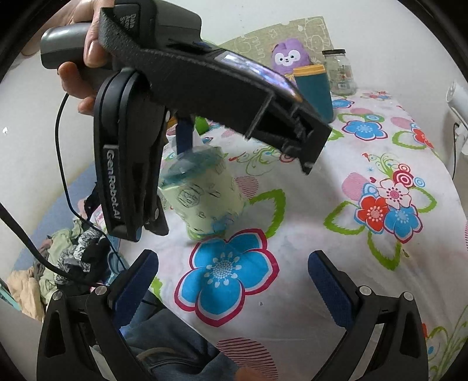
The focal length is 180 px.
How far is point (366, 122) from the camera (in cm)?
23.0
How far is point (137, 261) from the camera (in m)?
0.092
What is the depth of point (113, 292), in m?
0.061
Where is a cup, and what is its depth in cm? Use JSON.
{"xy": [205, 199], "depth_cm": 14.6}
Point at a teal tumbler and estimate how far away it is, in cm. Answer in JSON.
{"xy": [314, 91], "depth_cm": 23.9}
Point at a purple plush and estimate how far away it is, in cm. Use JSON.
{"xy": [290, 57], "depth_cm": 42.3}
